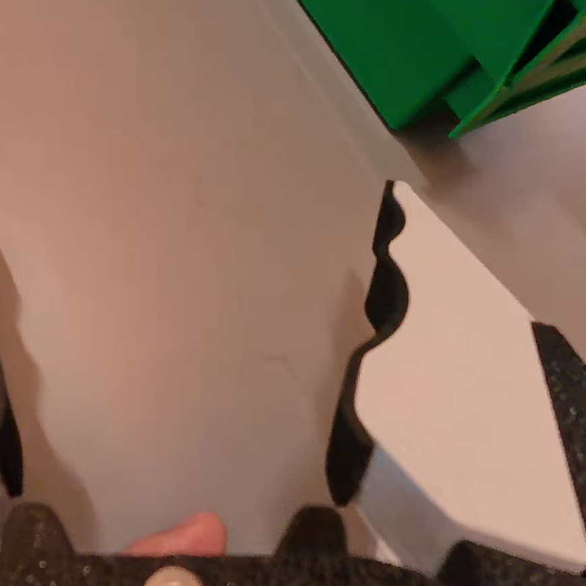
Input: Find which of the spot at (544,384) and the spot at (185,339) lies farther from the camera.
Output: Looks like the spot at (185,339).
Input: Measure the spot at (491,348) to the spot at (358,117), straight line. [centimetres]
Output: Roughly 14.8 centimetres in a straight line.
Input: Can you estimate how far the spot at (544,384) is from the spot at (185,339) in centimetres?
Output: The distance is about 10.1 centimetres.
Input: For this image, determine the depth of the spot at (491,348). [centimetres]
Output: About 9.2 centimetres from the camera.
